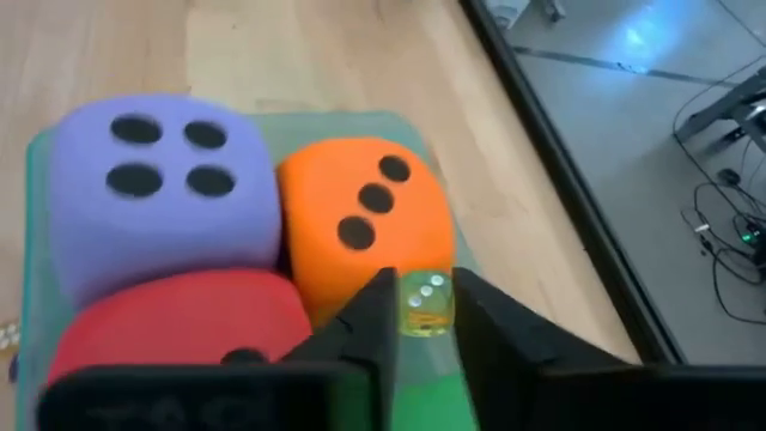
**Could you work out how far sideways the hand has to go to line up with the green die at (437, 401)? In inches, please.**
0.6 inches to the right.

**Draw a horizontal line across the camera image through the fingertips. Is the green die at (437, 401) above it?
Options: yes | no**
no

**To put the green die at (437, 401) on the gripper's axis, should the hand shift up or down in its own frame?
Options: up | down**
down

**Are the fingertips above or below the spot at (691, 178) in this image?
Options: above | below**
below

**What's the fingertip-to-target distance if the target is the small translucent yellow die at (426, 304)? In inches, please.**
0.6 inches.

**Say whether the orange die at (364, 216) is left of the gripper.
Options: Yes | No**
Yes

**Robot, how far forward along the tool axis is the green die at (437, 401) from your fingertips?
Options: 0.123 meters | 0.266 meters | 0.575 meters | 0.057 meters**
0.057 meters

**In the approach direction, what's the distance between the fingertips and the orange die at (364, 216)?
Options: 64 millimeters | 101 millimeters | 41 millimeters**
64 millimeters

